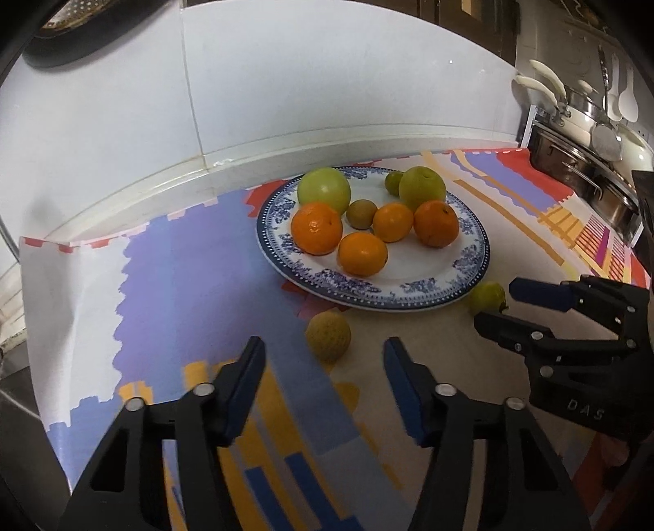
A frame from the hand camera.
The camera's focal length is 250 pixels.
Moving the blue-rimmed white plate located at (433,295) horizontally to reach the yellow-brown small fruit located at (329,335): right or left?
Left.
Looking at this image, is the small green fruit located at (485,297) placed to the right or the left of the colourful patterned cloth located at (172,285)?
Right.
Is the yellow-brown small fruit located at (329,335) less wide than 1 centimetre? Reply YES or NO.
NO.
